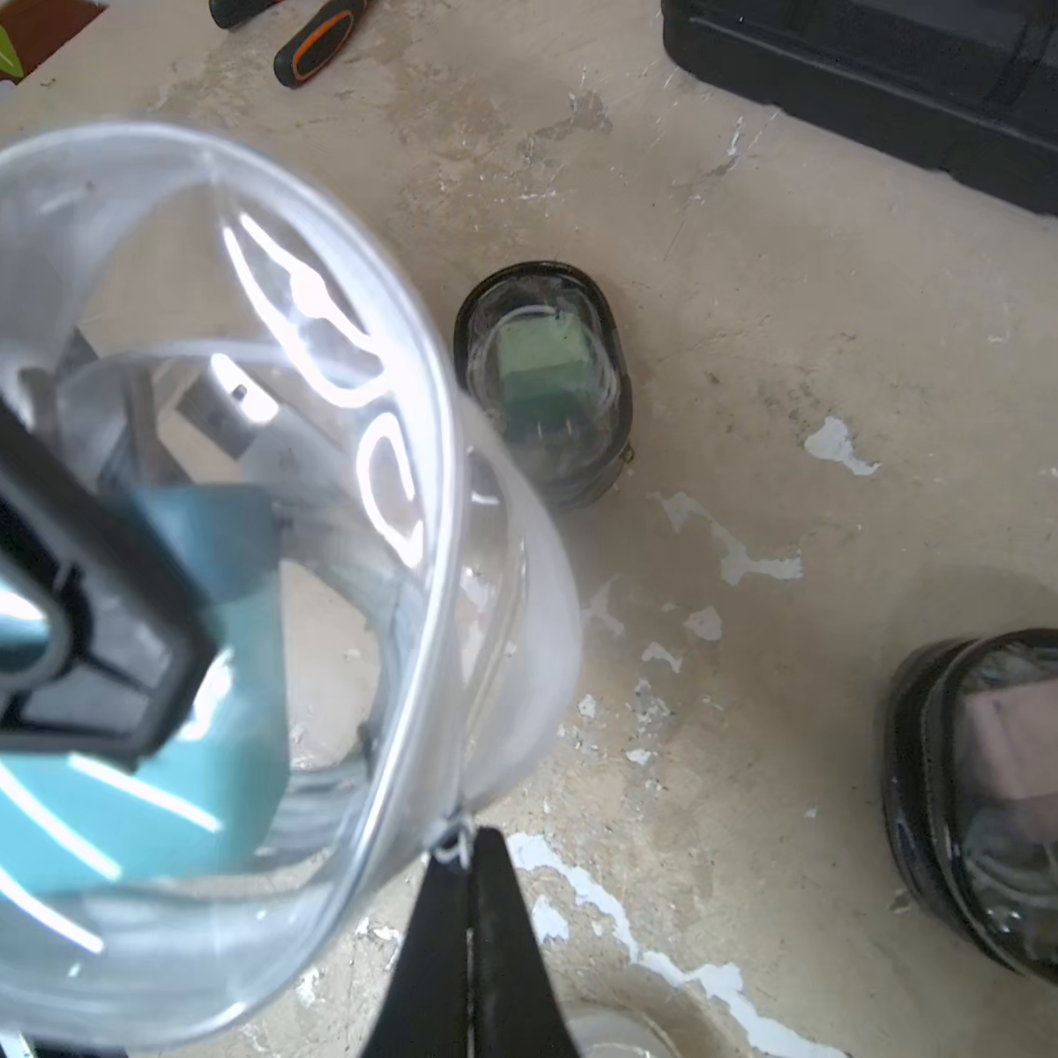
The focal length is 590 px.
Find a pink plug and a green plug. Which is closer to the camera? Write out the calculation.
Pink plug: at (1044, 806), depth ≈ 19.2 cm
Green plug: at (544, 395), depth ≈ 25.6 cm
Depths: 19.2 < 25.6
Closer to the camera: pink plug
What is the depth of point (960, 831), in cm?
19.1
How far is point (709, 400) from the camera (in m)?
0.28
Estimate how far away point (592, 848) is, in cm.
23.5
